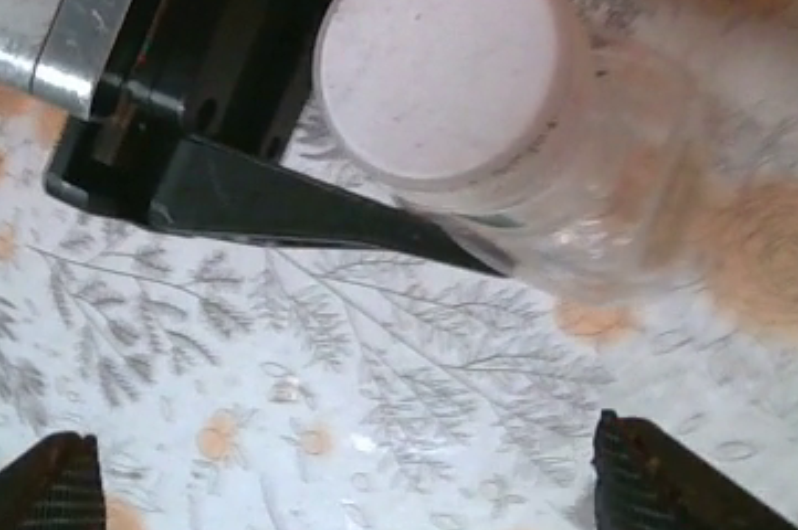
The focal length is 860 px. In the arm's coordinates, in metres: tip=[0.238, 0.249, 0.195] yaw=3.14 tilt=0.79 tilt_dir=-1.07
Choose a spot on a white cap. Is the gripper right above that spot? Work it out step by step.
White cap: at (443, 60)
Going straight down, the gripper lands at: (614, 390)
Gap right in the image ≈ 0.006 m (as if seen from straight overhead; perspective puts the point's pixel left of the landing spot)
Gap up in the image ≈ 0.052 m
Image right, in the arm's axes = (cos(yaw), sin(yaw)) = (cos(3.14), sin(3.14)) = (-1.000, 0.002)
Image up, in the arm's axes = (-sin(yaw), cos(yaw)) = (-0.002, -1.000)
Move = gap right * image right + gap up * image up = 0.006 * (-1.000, 0.002) + 0.052 * (-0.002, -1.000) = (-0.006, -0.052) m
Goal = tip + move = (0.238, 0.249) + (-0.006, -0.052) = (0.232, 0.197) m
Length of the move = sqrt((-0.006)^2 + (-0.052)^2) = 0.052 m
Lined up (within 0.02 m)? 0.052 >= 0.02, so no
